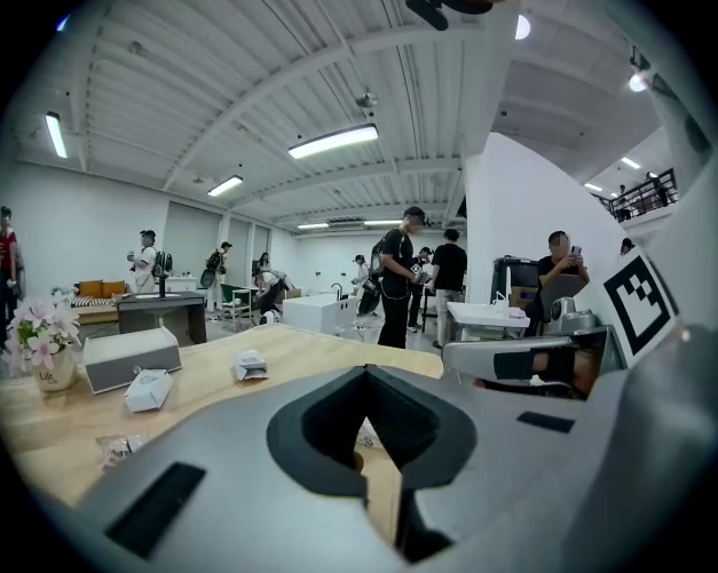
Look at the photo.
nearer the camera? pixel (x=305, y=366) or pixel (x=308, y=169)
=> Pixel (x=305, y=366).
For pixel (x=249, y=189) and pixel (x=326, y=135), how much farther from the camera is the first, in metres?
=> Approximately 1.72 metres.
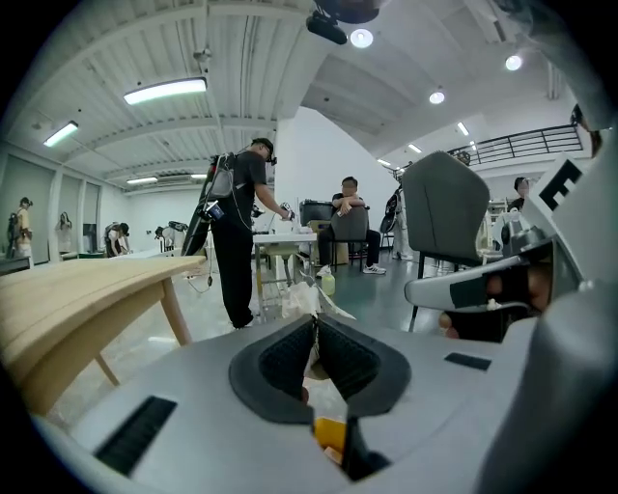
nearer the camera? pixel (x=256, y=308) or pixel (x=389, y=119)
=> Pixel (x=256, y=308).
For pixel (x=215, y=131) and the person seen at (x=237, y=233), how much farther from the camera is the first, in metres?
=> Approximately 1.20 metres.
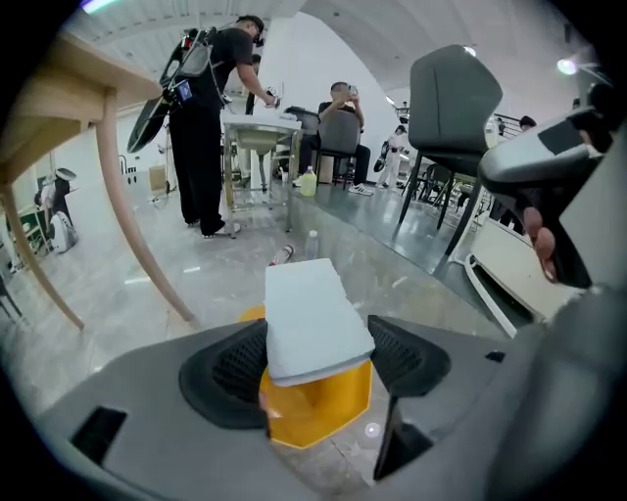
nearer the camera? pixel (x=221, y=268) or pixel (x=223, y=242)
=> Pixel (x=221, y=268).
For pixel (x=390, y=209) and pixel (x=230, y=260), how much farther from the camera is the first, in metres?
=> Approximately 0.28 metres.
